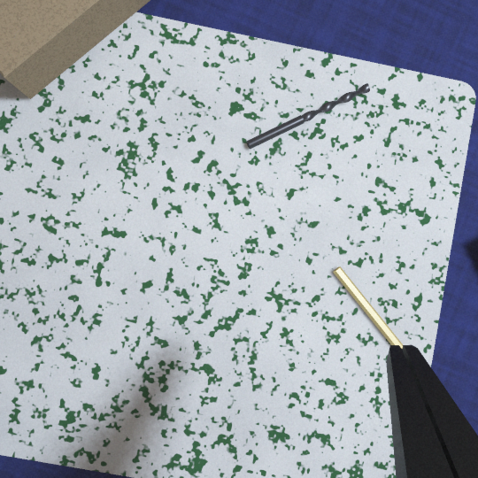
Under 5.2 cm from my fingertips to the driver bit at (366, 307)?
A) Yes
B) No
B) No
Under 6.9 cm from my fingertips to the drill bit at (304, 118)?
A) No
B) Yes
A) No
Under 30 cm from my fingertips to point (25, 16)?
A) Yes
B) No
A) Yes
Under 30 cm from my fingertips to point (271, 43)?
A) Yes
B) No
A) Yes
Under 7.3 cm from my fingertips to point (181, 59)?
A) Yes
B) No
B) No
